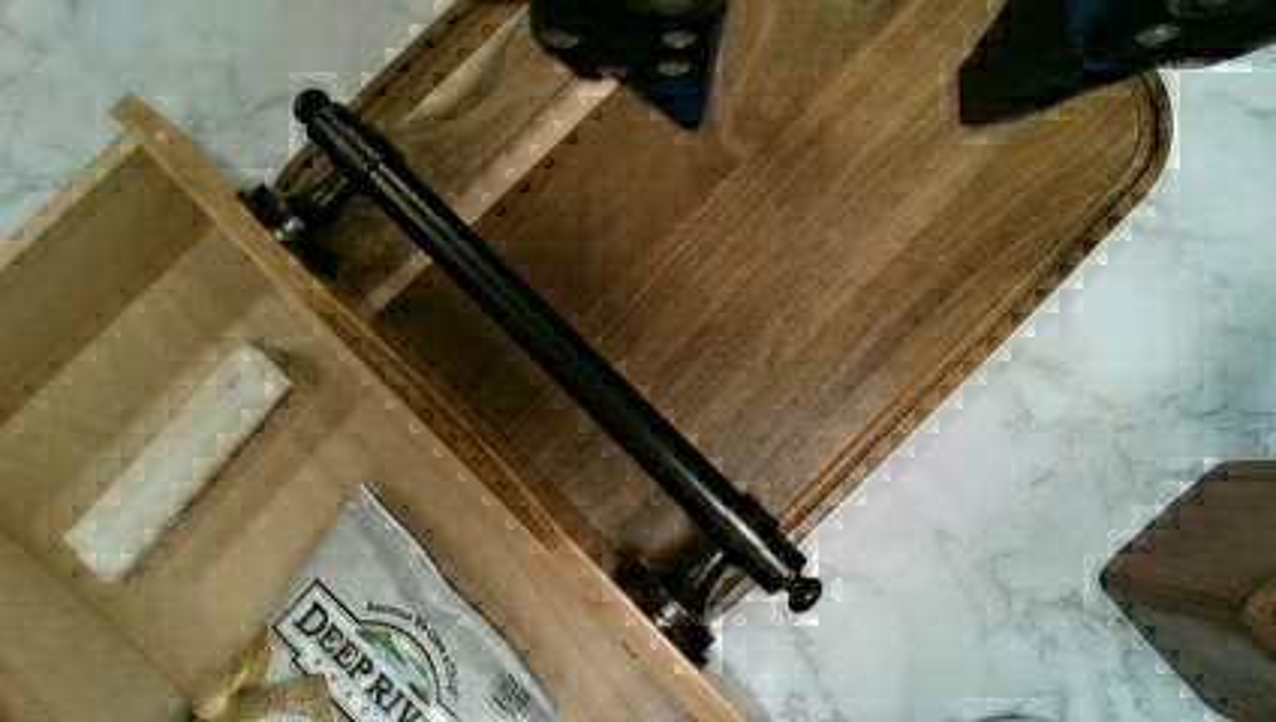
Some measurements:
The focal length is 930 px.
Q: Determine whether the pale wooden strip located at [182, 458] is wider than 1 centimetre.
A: Yes
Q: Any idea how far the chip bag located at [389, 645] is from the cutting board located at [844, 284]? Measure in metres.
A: 0.264
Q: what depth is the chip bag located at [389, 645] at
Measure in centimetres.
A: 39.6
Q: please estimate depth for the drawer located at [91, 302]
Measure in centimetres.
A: 43.0
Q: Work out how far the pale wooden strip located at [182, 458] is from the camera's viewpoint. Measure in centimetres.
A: 39.7
